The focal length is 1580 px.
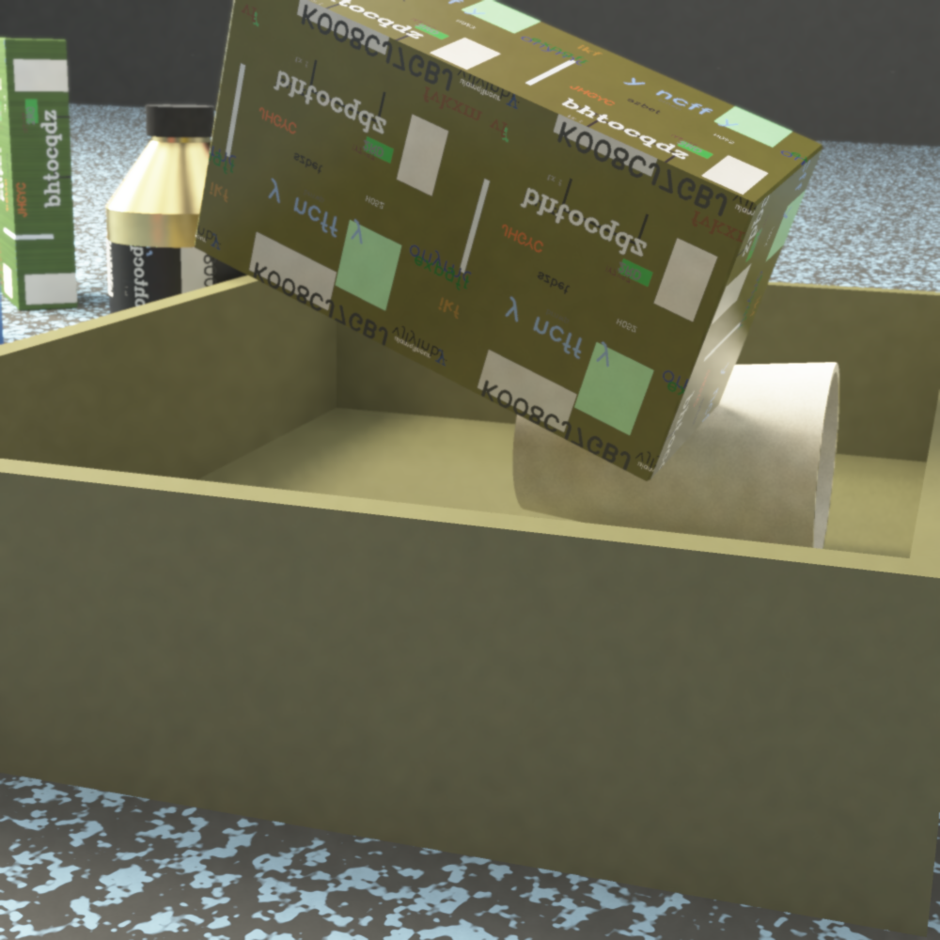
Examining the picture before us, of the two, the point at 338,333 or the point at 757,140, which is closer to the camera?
the point at 757,140

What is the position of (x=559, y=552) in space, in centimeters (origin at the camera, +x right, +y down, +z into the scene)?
(1.8, 1.7, 32.0)

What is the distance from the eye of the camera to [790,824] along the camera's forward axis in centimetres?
31.8

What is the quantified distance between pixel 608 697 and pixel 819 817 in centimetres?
4.8

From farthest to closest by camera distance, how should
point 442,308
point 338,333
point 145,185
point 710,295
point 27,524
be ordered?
1. point 338,333
2. point 145,185
3. point 442,308
4. point 710,295
5. point 27,524

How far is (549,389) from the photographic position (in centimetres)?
46.5

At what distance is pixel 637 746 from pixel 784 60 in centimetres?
332.5

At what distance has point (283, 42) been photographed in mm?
458

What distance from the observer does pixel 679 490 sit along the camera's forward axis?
51.0 centimetres

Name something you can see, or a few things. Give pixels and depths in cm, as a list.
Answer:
- cup [714,468]: 50.3 cm

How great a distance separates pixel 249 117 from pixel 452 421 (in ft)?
0.914

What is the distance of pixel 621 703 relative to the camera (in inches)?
12.74

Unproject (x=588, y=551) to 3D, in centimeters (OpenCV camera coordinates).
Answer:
(2.4, 1.6, 31.8)

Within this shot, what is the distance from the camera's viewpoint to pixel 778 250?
471mm

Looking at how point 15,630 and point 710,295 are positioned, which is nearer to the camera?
point 15,630

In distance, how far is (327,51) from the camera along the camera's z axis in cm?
45.2

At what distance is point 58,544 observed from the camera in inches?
14.06

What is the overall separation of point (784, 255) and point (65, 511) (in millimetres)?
1140
